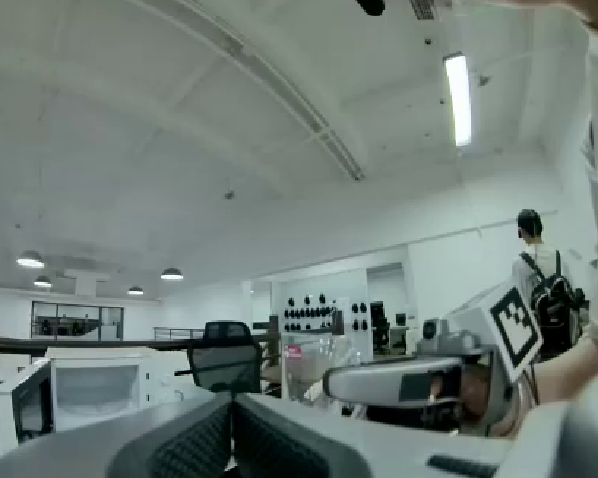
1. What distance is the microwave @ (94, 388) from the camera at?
0.49m.
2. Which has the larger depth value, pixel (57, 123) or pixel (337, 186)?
Pixel (337, 186).
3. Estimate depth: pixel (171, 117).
2.32m.
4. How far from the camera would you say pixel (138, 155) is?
2.77m.
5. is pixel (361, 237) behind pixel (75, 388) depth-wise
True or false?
True.
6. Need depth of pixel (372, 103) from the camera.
2.76m.
